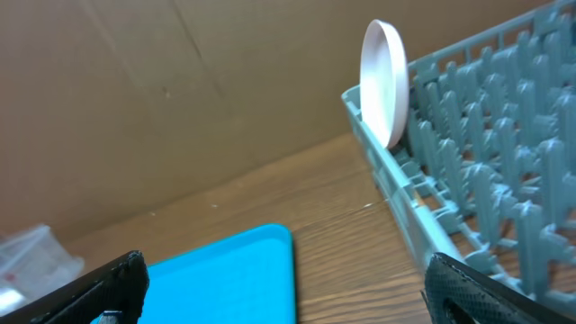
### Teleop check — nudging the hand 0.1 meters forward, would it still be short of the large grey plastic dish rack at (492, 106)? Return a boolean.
True

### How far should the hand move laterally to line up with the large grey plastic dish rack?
Right: 0.264 meters.

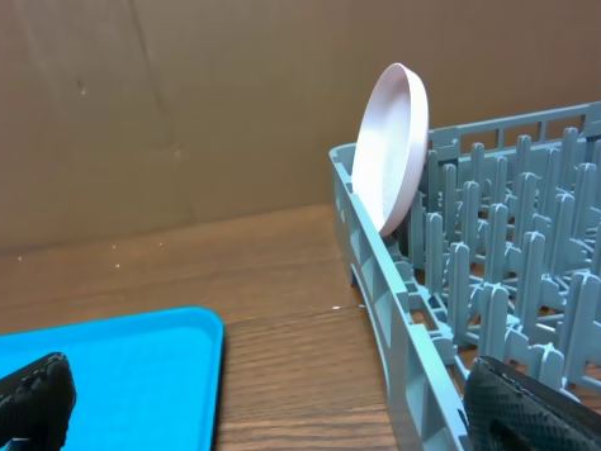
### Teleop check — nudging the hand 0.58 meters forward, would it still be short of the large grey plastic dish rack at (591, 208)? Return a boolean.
False

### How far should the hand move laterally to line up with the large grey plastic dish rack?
Right: 0.319 meters.

